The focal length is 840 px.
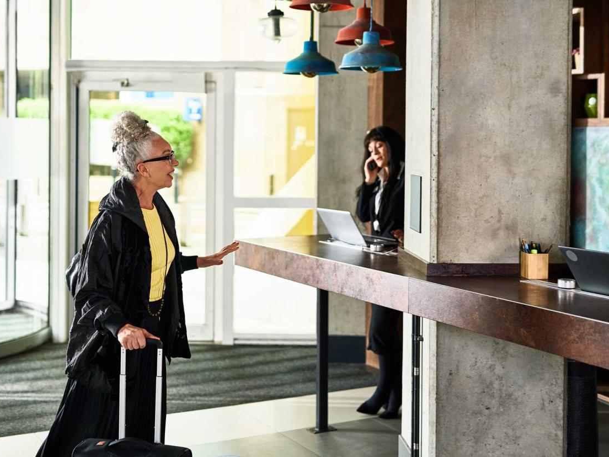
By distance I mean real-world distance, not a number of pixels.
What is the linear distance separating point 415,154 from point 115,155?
52.2 inches

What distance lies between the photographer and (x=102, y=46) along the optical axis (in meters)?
6.75

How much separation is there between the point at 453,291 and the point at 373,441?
5.50 feet

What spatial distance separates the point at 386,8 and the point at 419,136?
2.65 m

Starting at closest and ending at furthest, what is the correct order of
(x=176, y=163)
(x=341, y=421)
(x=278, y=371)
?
(x=176, y=163) → (x=341, y=421) → (x=278, y=371)

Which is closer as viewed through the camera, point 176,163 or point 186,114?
point 176,163

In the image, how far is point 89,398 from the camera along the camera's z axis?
10.2 ft

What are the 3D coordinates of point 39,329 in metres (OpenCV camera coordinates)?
(-2.11, 0.80, 6.68)

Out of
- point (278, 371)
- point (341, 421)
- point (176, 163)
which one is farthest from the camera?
point (278, 371)

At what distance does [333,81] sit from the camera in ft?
20.7

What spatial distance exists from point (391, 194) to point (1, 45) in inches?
131

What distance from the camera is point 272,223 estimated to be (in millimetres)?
6854

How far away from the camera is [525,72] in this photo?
11.2 feet

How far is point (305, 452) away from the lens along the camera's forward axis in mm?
4297

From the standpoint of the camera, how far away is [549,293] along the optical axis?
2.96 meters

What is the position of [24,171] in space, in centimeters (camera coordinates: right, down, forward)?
(-215, -44, 643)

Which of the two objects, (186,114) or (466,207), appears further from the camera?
(186,114)

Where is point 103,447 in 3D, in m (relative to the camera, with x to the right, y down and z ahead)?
(-0.64, 0.69, 2.65)

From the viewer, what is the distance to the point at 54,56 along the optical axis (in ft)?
22.0

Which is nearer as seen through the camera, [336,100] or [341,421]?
[341,421]

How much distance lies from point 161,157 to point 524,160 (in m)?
1.47

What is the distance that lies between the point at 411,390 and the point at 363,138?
3026 mm

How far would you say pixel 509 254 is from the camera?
3.47 meters
